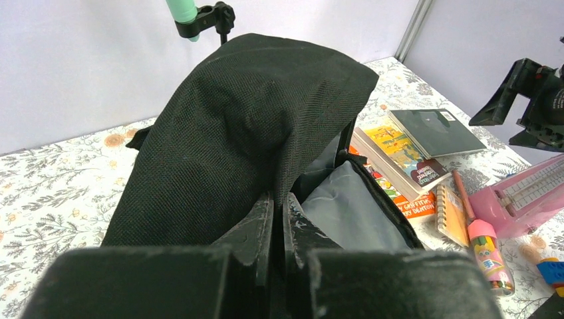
Which is closer to where the photo was taken from, the point at <333, 202> or the point at <452, 21>?
A) the point at <452, 21>
B) the point at <333, 202>
Answer:
B
How much distance separates the camera from the point at <471, 20>?
A) 74.0 cm
B) 26.8 cm
C) 52.7 cm
D) 37.6 cm
Answer:
A
Check whether the distance from the camera to the point at <334, 98> exceeds 10 cm.
A) No
B) Yes
Answer:
B
What depth does the camera see the point at <399, 45> at?
A) 54.7 cm
B) 92.8 cm
Answer:
B
how about the point at <491, 212>, is it farther than 30 cm from the camera
A) No
B) Yes
Answer:
B
What is the distance between the camera and the point at <435, 14>?
A) 29.0 cm
B) 17.3 cm
C) 48.7 cm
D) 81.5 cm
Answer:
D
